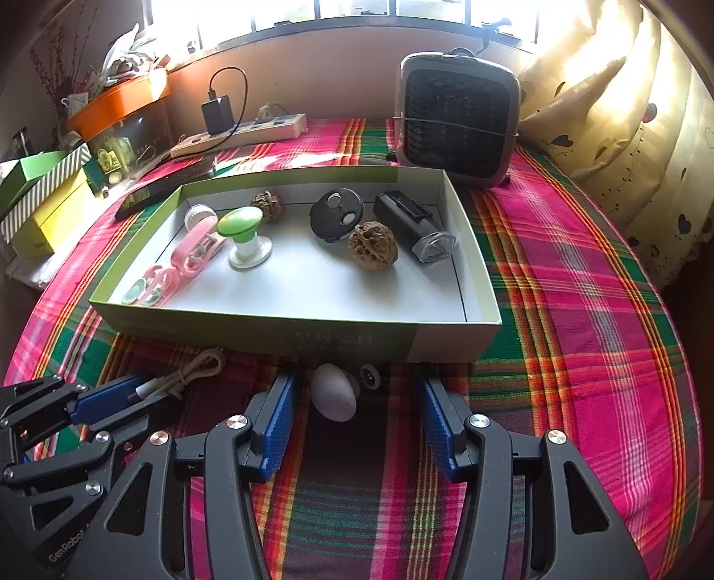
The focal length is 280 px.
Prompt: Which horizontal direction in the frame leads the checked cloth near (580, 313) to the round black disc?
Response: left

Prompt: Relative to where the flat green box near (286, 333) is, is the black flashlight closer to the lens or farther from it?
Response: farther

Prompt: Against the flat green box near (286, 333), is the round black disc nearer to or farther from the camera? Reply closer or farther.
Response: farther

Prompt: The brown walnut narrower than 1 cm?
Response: no

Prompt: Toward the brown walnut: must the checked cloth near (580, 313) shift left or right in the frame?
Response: left

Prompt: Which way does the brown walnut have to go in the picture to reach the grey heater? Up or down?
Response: up

